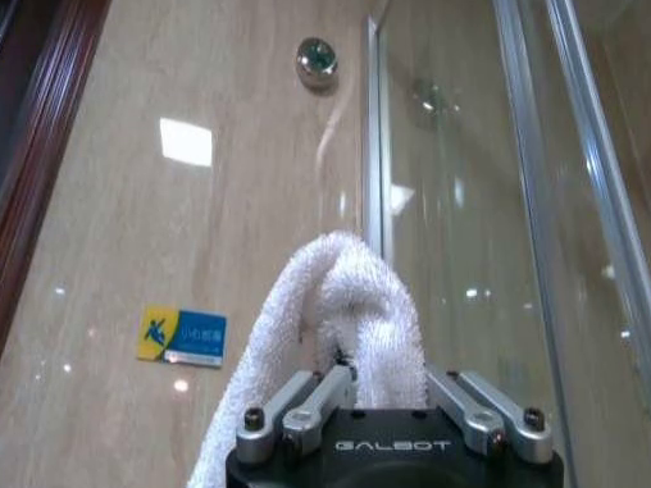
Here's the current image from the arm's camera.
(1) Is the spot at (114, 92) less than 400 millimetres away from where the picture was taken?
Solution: no
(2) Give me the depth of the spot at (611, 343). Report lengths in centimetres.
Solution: I'd estimate 31.7 centimetres.
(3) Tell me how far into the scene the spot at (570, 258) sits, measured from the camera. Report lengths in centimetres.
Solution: Around 35.9 centimetres.
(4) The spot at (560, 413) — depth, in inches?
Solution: It's roughly 13.1 inches from the lens.
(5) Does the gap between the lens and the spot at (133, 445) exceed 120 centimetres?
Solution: no
